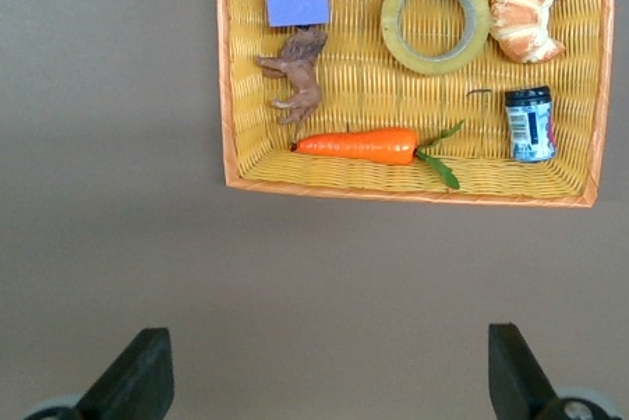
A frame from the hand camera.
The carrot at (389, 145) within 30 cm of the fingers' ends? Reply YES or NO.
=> NO
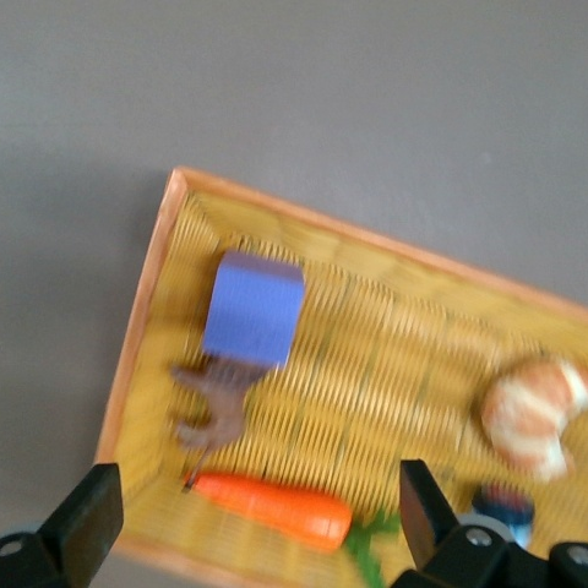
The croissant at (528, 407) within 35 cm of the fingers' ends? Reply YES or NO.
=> YES
